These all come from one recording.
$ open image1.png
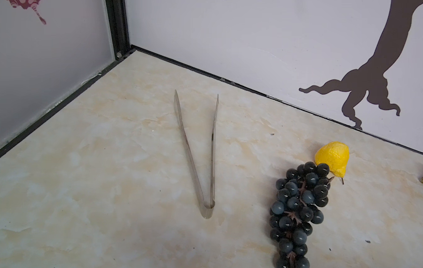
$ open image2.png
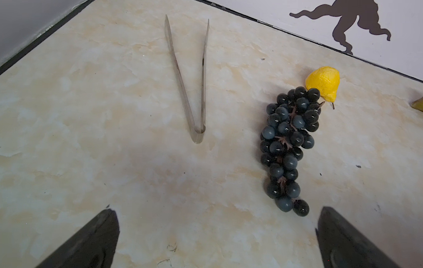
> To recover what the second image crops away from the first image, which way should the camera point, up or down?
up
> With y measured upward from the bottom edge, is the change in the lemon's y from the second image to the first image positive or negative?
negative
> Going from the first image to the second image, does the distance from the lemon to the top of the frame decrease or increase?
decrease
